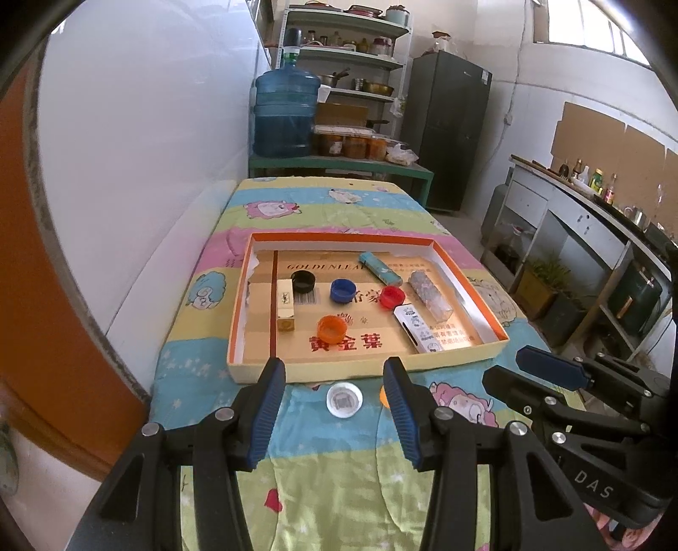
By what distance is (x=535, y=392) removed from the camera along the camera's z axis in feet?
0.32

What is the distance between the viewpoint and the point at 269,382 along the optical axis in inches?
3.84

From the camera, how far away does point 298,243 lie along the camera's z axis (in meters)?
0.38

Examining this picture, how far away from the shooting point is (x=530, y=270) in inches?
43.53

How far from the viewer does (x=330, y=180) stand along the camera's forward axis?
735mm

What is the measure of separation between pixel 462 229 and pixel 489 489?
2176 mm

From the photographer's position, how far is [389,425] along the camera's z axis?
20.2 centimetres

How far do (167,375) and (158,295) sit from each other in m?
0.09

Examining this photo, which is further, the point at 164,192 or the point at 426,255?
the point at 426,255

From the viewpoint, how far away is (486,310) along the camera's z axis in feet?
0.96

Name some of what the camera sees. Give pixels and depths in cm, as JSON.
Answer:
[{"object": "white round plastic cap", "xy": [344, 399], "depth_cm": 21.2}, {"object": "blue round cap", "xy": [343, 290], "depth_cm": 31.3}, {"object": "black round cap", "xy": [303, 281], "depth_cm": 31.6}, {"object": "light-blue patterned tube", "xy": [380, 273], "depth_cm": 34.6}, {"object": "orange round cap", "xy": [332, 327], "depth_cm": 27.1}, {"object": "gold rectangular box", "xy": [286, 304], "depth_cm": 26.9}]

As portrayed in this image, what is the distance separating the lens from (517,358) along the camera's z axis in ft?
0.49

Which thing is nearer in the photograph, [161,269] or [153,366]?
[153,366]

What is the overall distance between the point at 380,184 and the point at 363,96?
1.55 meters

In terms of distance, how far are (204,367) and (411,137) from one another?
2225 mm

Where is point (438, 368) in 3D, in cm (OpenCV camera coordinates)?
(10.9, 7.6, 25.1)

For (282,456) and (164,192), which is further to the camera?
(164,192)

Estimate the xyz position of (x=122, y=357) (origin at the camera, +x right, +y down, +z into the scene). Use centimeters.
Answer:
(-17.8, 5.2, 15.8)
